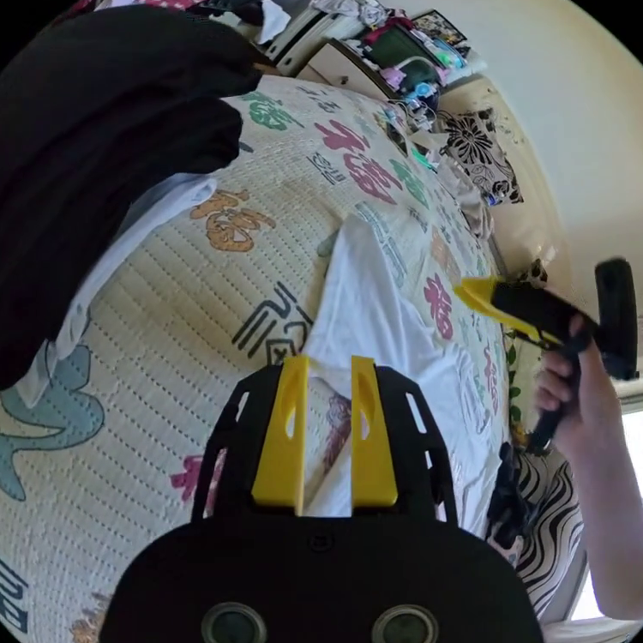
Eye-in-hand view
Give the depth of pixel (274, 177) relative to the camera. Answer in mm. Return JSON.
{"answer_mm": 241}
does the camera sit more than 400mm from pixel (337, 513)
Return JSON.
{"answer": false}
Based on this photo, what's the distance between pixel (274, 177) and pixel (517, 409), in mm? Return JSON.
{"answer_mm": 1251}
camera to pixel (281, 271) distance pls
Answer in mm. Return JSON.
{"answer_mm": 208}
In terms of depth, which comes first from the camera: pixel (260, 457) or pixel (512, 201)? Return JSON.
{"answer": "pixel (260, 457)"}
Between pixel (147, 321) and pixel (517, 409), which is nearer the lens? Return JSON.
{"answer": "pixel (147, 321)"}
From pixel (512, 201), how far is pixel (337, 513), in mm? Return JSON.
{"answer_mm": 1840}
